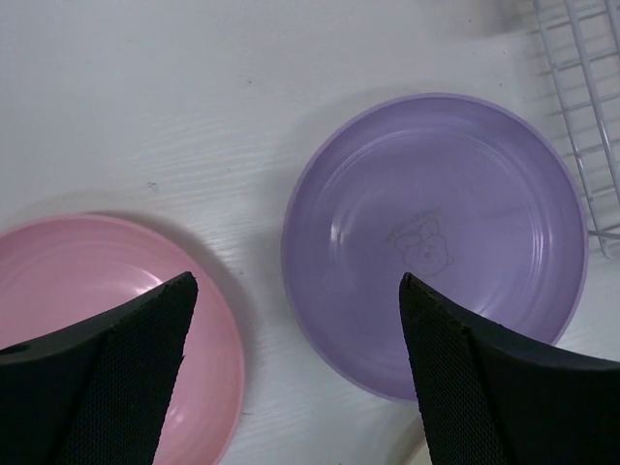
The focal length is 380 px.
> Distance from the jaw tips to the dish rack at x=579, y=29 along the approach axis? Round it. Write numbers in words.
twenty centimetres
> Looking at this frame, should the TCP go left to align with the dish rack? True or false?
false
